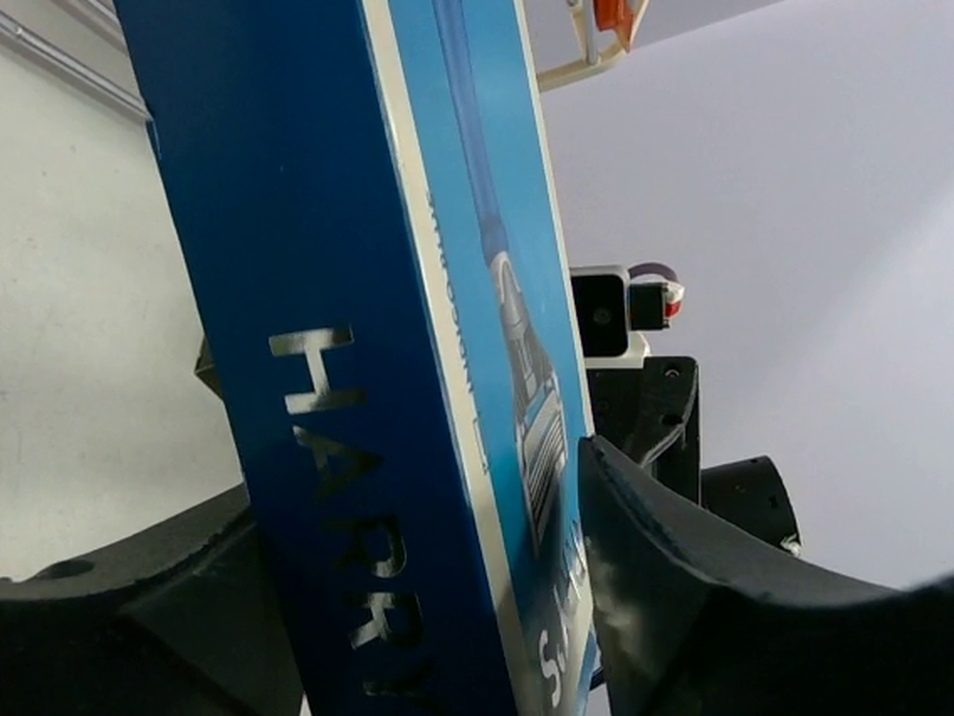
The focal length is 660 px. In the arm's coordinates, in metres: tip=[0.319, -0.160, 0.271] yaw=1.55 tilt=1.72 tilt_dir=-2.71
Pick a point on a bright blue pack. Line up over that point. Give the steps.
Bright blue pack: at (348, 133)
Going straight down, the gripper lands at: (463, 444)
Offset right in the picture ~ -0.070 m
Offset up in the picture ~ -0.046 m (measured parallel to the ground, though from here the point appears above the landing spot)
Picture right, in the arm's axes = (cos(yaw), sin(yaw)) = (cos(1.55), sin(1.55)) = (0.021, 1.000)
Picture up, in the arm's axes = (-sin(yaw), cos(yaw)) = (-1.000, 0.021)
Move = offset right * picture right + offset up * picture up = -0.070 * (0.021, 1.000) + (-0.046) * (-1.000, 0.021) = (0.045, -0.071) m
Target = tip + move = (0.319, -0.160) + (0.045, -0.071) = (0.364, -0.231) m
Length of the move = sqrt(0.045**2 + (-0.071)**2) = 0.084 m
Already lined up (within 0.02 m)? 0.084 >= 0.02, so no
